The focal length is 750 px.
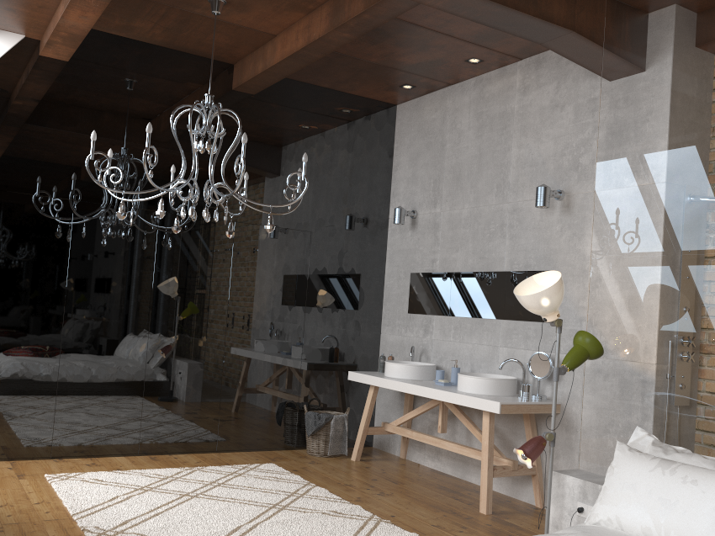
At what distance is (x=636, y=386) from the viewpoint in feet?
12.8

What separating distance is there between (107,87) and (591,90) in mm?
3722

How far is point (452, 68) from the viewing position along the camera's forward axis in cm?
620

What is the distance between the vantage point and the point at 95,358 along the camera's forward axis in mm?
5922

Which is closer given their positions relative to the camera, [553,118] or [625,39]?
[625,39]

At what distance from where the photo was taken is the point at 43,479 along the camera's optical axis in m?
5.13

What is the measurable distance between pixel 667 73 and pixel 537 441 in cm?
205

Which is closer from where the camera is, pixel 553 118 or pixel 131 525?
pixel 131 525

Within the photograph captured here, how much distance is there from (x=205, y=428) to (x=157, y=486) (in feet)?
4.22

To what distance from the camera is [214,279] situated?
6.43 m

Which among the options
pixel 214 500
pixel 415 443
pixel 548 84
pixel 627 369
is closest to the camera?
pixel 627 369

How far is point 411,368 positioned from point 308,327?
120 centimetres

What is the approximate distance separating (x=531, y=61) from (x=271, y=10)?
2.02 meters

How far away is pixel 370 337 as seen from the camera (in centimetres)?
721

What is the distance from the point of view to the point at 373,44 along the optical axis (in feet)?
19.0

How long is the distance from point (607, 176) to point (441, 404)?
2.44m

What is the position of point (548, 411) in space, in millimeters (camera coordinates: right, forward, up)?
(1324, 5115, -989)

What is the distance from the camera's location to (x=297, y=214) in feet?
22.4

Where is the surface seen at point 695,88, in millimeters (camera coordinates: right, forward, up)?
(1715, 3763, 909)

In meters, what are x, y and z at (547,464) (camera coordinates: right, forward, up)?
(1.34, 5.23, -1.39)

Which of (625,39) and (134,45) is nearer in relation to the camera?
(625,39)

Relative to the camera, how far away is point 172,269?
20.5ft

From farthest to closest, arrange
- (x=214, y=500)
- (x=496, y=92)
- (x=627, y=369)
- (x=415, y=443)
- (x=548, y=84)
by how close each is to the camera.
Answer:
(x=415, y=443) → (x=496, y=92) → (x=548, y=84) → (x=214, y=500) → (x=627, y=369)
